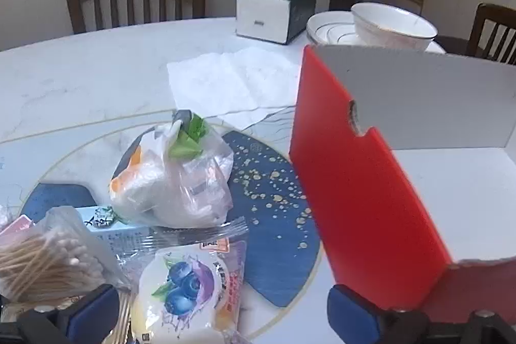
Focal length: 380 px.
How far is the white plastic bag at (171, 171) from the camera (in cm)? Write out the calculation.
True size ≈ 6.8 cm
Endpoints: (170, 226), (172, 121)
Size in pixels = √((172 − 170)² + (226 − 121)²) = 105 px
Distance from the camera = focal length × true size ÷ size in pixels = 380 × 6.8 ÷ 105 = 24.6 cm
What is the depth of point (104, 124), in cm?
37.6
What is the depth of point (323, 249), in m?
0.266
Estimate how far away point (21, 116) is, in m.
0.395
